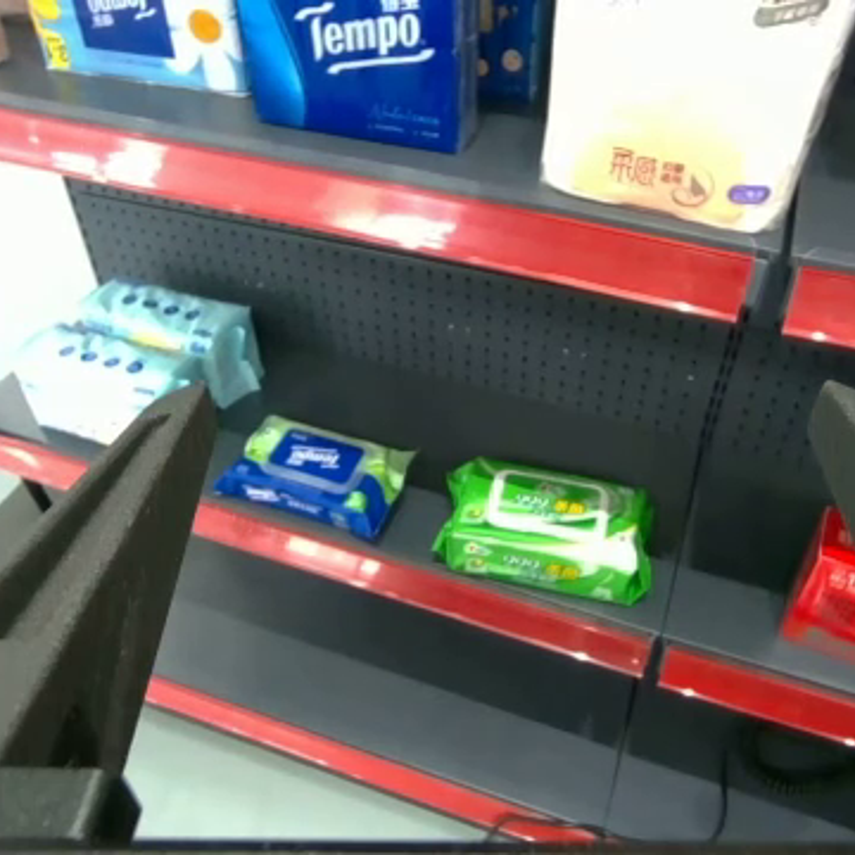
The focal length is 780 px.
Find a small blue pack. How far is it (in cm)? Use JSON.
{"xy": [314, 466], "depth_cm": 76.6}
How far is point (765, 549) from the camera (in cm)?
76.2
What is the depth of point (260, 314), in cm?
93.4
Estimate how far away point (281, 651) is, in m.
1.043
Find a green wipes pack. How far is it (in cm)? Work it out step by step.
Pixel: (547, 528)
Edges: (451, 511), (645, 550)
Size in pixels = √((645 - 451)² + (550 - 511)²) = 198 px
Actual size ≈ 17.7 cm
Distance = focal length × actual size / size in pixels = 780 × 17.7 / 198 = 69.7 cm
